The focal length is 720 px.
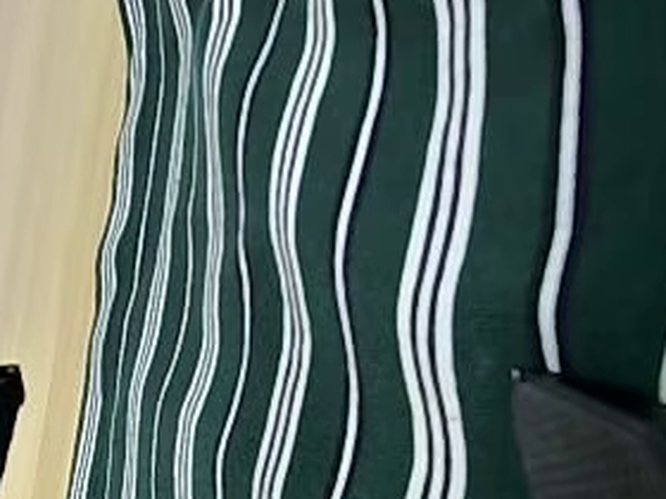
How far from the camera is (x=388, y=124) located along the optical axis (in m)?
0.14

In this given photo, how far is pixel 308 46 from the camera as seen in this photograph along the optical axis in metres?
0.17

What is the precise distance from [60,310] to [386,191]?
0.659 feet

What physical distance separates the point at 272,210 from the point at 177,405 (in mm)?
64

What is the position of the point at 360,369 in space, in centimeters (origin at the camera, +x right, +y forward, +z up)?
(0.5, 13.5, -2.3)

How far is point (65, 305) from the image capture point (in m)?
0.29

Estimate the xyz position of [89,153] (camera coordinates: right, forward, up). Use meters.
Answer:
(-0.104, 0.300, 0.041)

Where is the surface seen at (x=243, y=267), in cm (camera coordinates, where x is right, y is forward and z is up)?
(-2.2, 17.4, -0.4)

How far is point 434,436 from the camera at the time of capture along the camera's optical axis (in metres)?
0.12

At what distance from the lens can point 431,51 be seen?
0.438 ft

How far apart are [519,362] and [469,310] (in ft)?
0.04

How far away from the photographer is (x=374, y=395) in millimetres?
131

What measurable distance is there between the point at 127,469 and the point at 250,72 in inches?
4.77

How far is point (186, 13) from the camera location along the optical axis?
0.23m

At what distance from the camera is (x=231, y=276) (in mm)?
179

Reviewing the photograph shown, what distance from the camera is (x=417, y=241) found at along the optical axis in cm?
12.8

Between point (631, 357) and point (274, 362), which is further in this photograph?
point (274, 362)

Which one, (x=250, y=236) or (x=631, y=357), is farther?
(x=250, y=236)

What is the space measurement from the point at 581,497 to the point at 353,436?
2.36 inches

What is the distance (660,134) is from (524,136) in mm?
20
